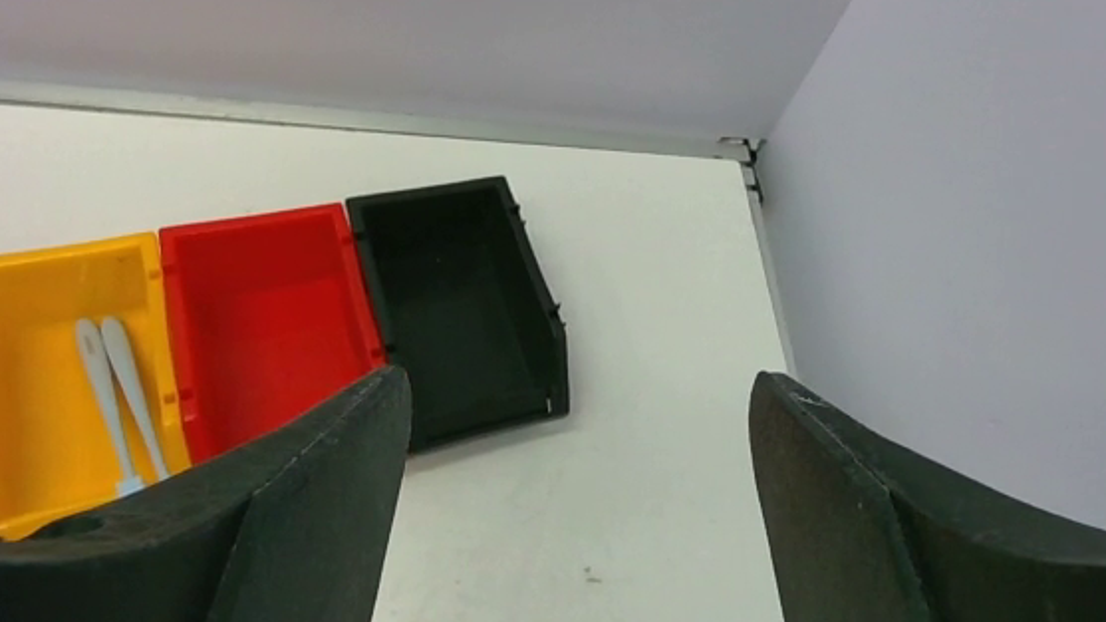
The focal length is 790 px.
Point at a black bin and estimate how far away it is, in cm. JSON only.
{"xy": [457, 297], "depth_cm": 61.7}
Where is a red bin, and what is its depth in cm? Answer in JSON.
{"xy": [269, 320], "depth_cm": 57.6}
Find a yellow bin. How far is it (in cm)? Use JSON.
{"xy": [22, 388], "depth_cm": 51.0}
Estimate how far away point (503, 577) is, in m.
0.521
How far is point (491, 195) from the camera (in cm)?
59.1
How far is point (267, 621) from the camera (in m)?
0.083
